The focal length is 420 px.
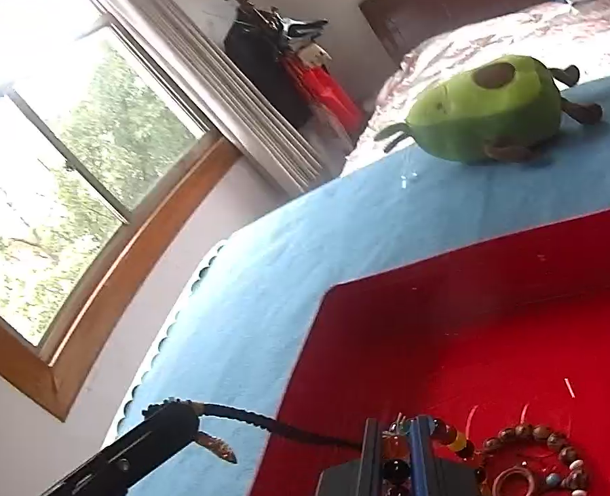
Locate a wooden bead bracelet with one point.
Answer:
(538, 472)

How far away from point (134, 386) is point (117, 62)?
1734 millimetres

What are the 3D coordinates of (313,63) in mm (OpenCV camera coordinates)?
(5, -1058, 2231)

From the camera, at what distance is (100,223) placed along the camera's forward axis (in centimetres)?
159.4

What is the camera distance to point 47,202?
4.750 ft

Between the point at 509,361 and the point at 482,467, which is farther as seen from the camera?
the point at 509,361

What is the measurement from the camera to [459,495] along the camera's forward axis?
7.3 cm

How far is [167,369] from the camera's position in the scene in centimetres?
66.2

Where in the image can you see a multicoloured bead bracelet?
[395, 475]

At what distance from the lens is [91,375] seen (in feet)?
4.275

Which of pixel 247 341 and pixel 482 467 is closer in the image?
pixel 482 467

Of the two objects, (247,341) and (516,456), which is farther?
(247,341)

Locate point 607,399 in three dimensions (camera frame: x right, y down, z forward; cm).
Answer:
(16.8, 8.1, 17.7)

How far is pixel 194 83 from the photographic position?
184.1cm

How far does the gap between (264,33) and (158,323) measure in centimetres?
160.6

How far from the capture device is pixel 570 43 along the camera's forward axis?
129.0cm

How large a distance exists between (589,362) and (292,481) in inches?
8.49

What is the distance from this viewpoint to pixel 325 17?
8.154ft

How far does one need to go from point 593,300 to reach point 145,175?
1.872 metres
